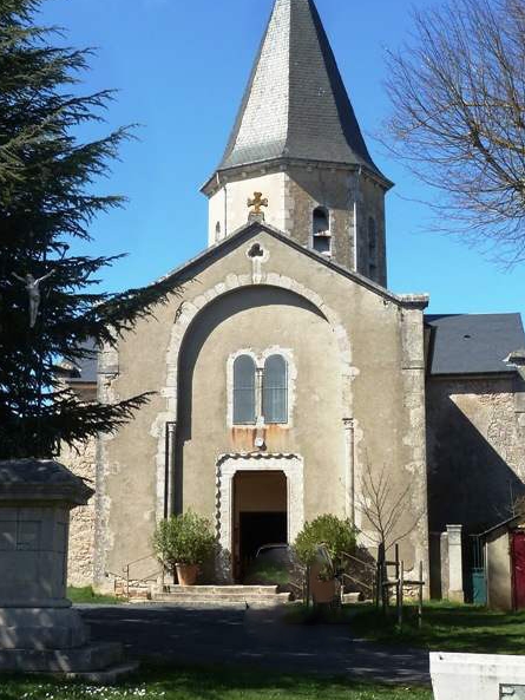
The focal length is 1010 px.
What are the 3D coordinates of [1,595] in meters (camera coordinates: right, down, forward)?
(-2.61, 2.46, 10.29)

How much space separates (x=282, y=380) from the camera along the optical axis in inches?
916

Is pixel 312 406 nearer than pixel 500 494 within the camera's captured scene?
Yes

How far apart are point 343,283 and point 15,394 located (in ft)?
37.2

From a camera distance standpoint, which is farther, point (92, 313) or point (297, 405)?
point (297, 405)

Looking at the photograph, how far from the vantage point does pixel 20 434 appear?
12.8 meters

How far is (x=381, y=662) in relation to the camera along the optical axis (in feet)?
40.9

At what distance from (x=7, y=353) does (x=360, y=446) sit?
10896 mm

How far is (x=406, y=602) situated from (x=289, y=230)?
37.9 feet

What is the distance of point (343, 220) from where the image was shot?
29261mm

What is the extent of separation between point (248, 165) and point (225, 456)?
1009 cm

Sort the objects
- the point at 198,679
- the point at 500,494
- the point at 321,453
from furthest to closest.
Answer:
the point at 500,494
the point at 321,453
the point at 198,679

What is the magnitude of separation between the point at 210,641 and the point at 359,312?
34.8 ft

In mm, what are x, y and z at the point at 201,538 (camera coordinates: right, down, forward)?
(-1319, 4066, 21945)

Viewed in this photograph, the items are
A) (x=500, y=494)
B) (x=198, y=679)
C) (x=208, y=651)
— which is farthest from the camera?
(x=500, y=494)

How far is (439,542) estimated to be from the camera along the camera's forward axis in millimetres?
22525

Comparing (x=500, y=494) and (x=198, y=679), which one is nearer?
(x=198, y=679)

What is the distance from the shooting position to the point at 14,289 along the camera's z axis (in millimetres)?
13235

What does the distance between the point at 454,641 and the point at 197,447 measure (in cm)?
960

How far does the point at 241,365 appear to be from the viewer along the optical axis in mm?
23429

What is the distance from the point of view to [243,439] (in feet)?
75.6

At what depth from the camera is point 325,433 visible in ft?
75.2

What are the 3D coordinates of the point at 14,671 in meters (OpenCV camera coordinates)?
(-2.33, 3.01, 9.67)
